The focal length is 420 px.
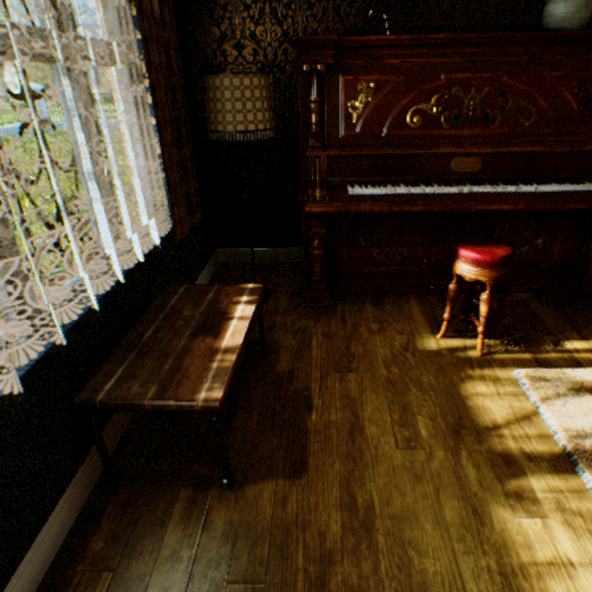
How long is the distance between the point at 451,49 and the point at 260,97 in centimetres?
141

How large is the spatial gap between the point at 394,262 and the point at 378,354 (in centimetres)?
109

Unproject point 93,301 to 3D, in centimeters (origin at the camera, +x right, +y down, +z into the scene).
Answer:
(-103, 3, 221)

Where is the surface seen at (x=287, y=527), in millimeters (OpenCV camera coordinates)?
(-34, 1027, 1871)

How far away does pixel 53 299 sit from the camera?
6.85ft

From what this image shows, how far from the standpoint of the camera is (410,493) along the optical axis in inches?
78.2

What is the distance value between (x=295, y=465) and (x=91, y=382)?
3.48 ft

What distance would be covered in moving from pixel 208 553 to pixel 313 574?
1.49 ft

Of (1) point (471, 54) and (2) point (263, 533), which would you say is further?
(1) point (471, 54)

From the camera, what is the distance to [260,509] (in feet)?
6.43

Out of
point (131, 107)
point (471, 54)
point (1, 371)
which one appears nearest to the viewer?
point (1, 371)

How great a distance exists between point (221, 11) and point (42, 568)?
4.03 m

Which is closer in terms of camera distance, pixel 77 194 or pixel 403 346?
pixel 403 346

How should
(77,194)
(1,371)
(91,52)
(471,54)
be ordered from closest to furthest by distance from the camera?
(1,371)
(91,52)
(471,54)
(77,194)

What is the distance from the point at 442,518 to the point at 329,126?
2687mm

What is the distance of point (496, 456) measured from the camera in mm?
2151

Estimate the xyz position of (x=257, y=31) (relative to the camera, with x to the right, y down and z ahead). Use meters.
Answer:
(-0.33, -2.30, 3.70)

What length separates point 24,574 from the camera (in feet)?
5.38

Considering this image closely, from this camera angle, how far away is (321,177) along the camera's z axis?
3330 millimetres

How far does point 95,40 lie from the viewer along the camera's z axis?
8.10 feet

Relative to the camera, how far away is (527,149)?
3.14m

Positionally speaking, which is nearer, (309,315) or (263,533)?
(263,533)

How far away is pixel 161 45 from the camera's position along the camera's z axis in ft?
9.34
